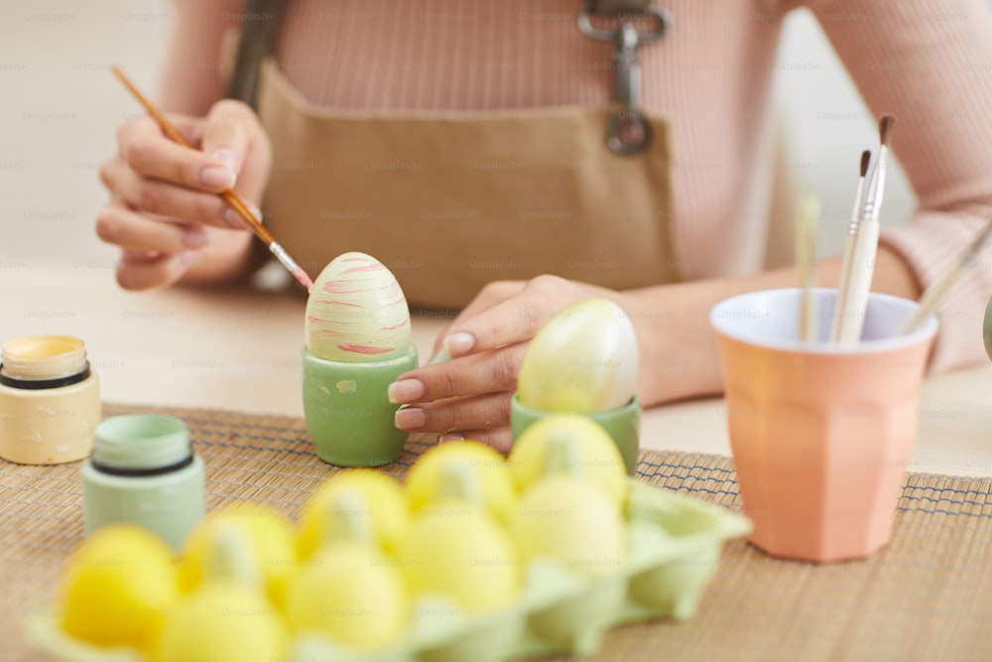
Please work out how wide the peach ceramic cup at (820, 420) is. Give it in cm. Roughly is fine.
7 centimeters
Depth comparison between the mint green paint jar at (144, 476) and the yellow egg at (118, 588): which is farther?
The mint green paint jar
How wide should I open the fingers to get around the yellow egg at (118, 588), in cm? Roughly is fine.
4 centimeters
Looking at this picture, how long is the second green egg cup at (607, 419), in cm? Roughly is fine.
5 centimeters
